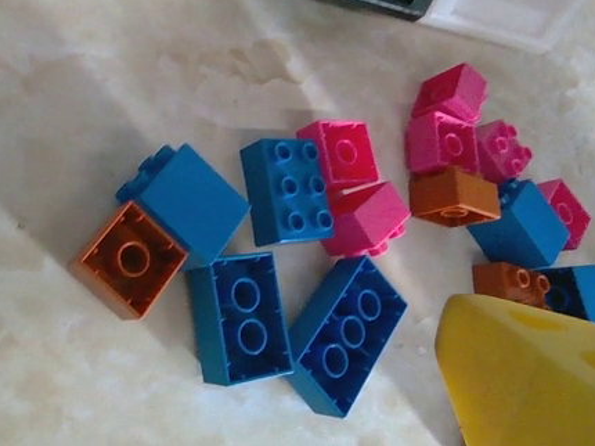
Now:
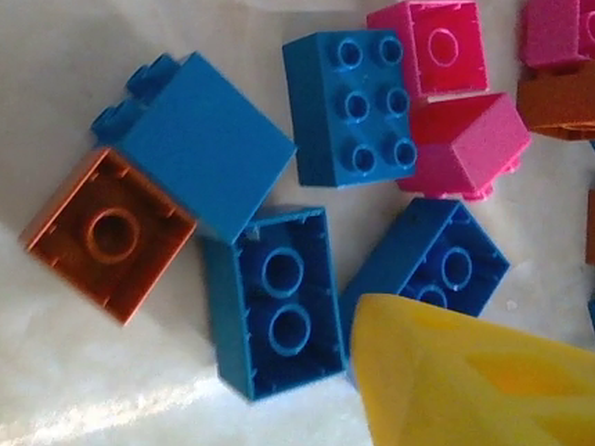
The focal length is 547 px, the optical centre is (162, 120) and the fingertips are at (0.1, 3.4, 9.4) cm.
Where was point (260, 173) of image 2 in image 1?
[228, 220]
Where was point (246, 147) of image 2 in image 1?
[218, 202]
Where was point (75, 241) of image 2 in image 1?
[109, 260]
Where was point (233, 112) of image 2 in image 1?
[209, 181]
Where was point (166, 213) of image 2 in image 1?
[167, 247]
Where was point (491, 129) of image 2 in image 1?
[382, 204]
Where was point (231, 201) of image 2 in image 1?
[209, 238]
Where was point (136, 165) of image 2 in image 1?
[149, 211]
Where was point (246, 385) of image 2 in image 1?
[224, 374]
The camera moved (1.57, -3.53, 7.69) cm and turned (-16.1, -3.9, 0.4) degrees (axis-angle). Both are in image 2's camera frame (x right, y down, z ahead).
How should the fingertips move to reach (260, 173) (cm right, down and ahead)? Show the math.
In image 1: (228, 220)
Lens distortion: small
Corrected for the turn = (228, 220) rotated by (16.1, 3.9, -0.4) degrees = (266, 65)
Parallax in y = 65 - 173 = -108 px
Pixels from centre = 65 - 120 = -55 px
Depth = (focal length × move down - pixels from centre × move ahead) / parallax = (547 × (-3.53) - (-55) × 7.69) / (-108) = (-1930.91 - (-422.95)) / (-108) = -1507.96 / (-108) = 14.0 cm
Right of the camera = (x - centre x) × depth / focal length = (260 - 162) × 14.0 / 547 = 2.5 cm
Down from the camera = (y - centre y) × depth / focal length = (173 - 120) × 14.0 / 547 = 1.4 cm
Offset = (right, down, depth) - fingertips = (2.5, 1.4, 14.0) - (0.1, 3.4, 9.4) = (2.4, -2.0, 4.6) cm
Would closing now pinch that exact spot? no
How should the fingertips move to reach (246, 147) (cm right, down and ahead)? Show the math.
In image 1: (218, 202)
Lens distortion: small
Corrected for the turn = (218, 202) rotated by (16.1, 3.9, -0.4) degrees = (256, 47)
Parallax in y = 47 - 147 = -100 px
Pixels from centre = 47 - 120 = -73 px
Depth = (focal length × move down - pixels from centre × move ahead) / parallax = (547 × (-3.53) - (-73) × 7.69) / (-100) = (-1930.91 - (-561.37)) / (-100) = -1369.54 / (-100) = 13.7 cm
Right of the camera = (x - centre x) × depth / focal length = (246 - 162) × 13.7 / 547 = 2.1 cm
Down from the camera = (y - centre y) × depth / focal length = (147 - 120) × 13.7 / 547 = 0.7 cm
Offset = (right, down, depth) - fingertips = (2.1, 0.7, 13.7) - (0.1, 3.4, 9.4) = (2.0, -2.7, 4.3) cm
Would closing now pinch that exact spot? no
